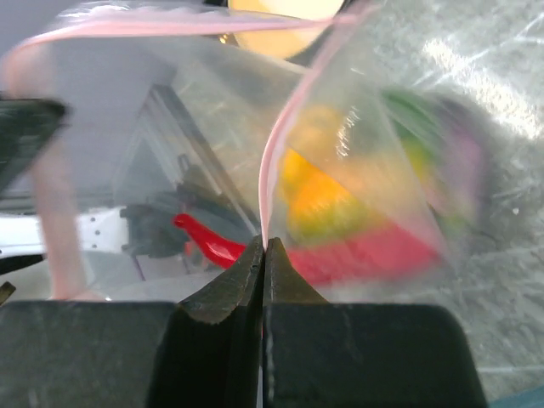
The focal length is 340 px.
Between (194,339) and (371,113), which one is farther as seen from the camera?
(371,113)

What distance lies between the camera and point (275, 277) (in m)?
0.095

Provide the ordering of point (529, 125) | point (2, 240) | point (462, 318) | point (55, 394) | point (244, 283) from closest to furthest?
point (55, 394) < point (244, 283) < point (529, 125) < point (462, 318) < point (2, 240)

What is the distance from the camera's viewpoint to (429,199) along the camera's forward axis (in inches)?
13.56

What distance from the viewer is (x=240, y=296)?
0.082 m

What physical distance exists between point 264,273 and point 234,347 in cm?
5.1

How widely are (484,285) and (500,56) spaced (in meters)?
0.217

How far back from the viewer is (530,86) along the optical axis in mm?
293

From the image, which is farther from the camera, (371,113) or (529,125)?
(371,113)

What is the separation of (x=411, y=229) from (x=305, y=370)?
1.102ft

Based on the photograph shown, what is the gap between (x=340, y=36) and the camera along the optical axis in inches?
15.87

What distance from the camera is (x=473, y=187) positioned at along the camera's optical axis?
32.5 centimetres

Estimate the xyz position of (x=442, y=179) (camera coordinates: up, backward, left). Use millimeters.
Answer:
(23, -339, -167)

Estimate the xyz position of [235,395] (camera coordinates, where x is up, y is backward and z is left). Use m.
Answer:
(-0.040, -0.068, 0.009)

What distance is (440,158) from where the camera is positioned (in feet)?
1.114

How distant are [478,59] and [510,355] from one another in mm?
283

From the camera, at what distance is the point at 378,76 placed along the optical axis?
0.377 meters

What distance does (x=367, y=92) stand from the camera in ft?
1.246

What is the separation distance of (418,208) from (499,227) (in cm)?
7.3

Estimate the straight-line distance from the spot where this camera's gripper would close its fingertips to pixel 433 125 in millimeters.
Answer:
273

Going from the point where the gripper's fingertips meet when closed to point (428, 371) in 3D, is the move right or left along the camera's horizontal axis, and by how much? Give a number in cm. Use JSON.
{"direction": "right", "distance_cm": 1.9}

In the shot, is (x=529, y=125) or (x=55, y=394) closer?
(x=55, y=394)

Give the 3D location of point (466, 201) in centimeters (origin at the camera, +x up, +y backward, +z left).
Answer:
(0.1, -32.8, -18.6)

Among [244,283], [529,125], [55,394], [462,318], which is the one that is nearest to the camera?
[55,394]

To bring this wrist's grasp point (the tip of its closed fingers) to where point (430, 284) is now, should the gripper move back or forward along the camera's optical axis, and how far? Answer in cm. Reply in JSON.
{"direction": "forward", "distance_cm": 20.4}

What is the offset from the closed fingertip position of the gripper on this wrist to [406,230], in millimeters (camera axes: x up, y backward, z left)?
(-10, -188, -135)

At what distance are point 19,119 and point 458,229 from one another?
354 millimetres
